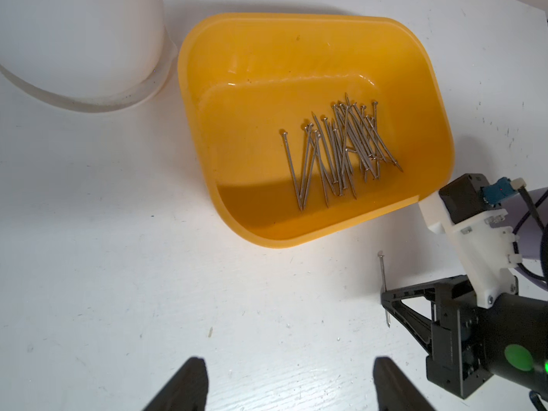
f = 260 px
Should you shift left or right to be lined up with the white cup seen at [77, 41]? left
quick check: the nails seen at [340, 153] left or right of the tool tip Going by the photo, right.
How far forward of the tool tip is the nails seen at [340, 153], along the tool axis? Roughly is fine. Looks like 22 centimetres.
What left-right and up-down translation of the end effector aligns it with the storage box seen at [230, 74], leaving depth alone? Roughly is fine. Correction is 6 centimetres to the left and 9 centimetres up.
Find the gripper-frame vertical offset from the pointing axis to the white cup seen at [77, 41]. Roughly is fine. Should be 10 centimetres up.
Would the storage box seen at [230, 74] remain out ahead of the end effector after it moves 30 centimetres forward? nope
